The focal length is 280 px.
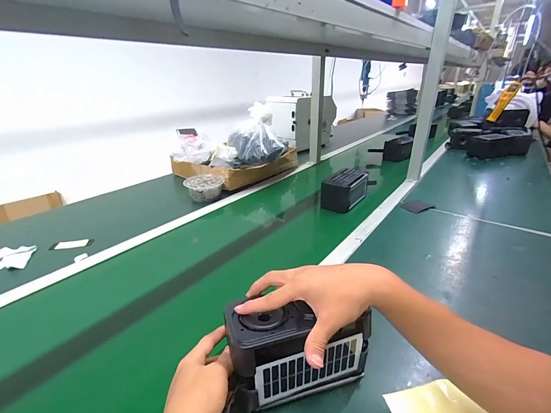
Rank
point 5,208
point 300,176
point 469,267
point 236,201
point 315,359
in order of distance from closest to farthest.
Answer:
point 315,359 < point 469,267 < point 236,201 < point 300,176 < point 5,208

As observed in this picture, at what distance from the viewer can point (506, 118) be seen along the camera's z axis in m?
1.37

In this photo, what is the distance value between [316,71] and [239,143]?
41.6 cm

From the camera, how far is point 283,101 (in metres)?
1.42

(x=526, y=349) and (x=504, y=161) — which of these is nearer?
(x=526, y=349)

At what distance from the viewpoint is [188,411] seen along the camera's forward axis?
0.25 meters

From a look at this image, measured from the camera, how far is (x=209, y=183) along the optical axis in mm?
940

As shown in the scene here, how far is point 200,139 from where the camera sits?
1223mm

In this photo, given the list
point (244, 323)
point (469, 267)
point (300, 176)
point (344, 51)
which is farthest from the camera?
point (300, 176)

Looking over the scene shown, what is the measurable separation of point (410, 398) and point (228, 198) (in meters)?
0.73

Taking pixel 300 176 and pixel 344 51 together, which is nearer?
pixel 344 51

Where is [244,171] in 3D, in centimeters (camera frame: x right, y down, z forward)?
(-10.9, -12.3, 99.0)

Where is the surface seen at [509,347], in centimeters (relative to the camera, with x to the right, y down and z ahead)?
(24.9, 15.0, 29.8)

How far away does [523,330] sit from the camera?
0.46m

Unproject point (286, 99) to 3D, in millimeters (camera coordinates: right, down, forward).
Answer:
(58, -544, 1420)

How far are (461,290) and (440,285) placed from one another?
36 millimetres

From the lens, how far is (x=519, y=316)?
0.47 metres

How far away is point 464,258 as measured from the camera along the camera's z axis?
611 millimetres

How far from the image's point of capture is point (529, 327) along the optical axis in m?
0.46

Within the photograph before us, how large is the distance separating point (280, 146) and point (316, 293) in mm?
770

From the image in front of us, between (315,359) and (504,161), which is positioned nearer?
(315,359)

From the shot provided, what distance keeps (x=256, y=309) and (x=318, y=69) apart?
103.9 centimetres

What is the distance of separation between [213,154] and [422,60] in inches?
63.70
